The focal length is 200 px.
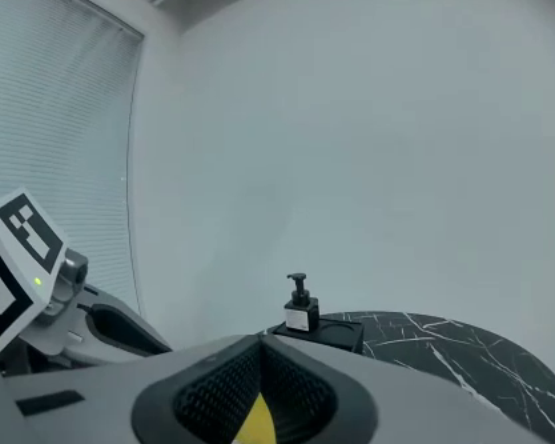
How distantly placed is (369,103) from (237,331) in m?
1.160

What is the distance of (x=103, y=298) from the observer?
14.9 centimetres

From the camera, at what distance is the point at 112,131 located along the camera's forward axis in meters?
0.770

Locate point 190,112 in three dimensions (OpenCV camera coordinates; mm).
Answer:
(-468, -609, 988)

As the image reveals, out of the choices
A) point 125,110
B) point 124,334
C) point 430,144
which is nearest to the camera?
point 124,334

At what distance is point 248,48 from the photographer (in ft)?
3.043

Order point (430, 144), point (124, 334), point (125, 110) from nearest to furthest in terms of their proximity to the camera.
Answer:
point (124, 334) → point (430, 144) → point (125, 110)

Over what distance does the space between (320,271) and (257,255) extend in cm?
27.4

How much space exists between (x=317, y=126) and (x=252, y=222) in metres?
0.497

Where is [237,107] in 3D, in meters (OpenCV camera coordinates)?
(-0.192, -0.572, 0.922)

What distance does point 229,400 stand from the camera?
0.218 feet

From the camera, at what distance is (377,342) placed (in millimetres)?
459

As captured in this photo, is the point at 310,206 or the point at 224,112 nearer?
the point at 310,206

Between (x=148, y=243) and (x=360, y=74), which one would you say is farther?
(x=148, y=243)

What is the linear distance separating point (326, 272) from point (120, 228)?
950 millimetres

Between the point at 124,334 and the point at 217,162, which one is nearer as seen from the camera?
the point at 124,334

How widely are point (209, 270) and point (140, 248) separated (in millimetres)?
383

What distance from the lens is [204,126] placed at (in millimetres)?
962

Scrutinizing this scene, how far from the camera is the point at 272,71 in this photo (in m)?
0.879

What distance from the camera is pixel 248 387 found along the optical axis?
79 millimetres

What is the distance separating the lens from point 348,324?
44.4cm

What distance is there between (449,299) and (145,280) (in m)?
1.379

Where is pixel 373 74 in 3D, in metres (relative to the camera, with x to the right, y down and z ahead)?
(0.418, -0.643, 0.732)
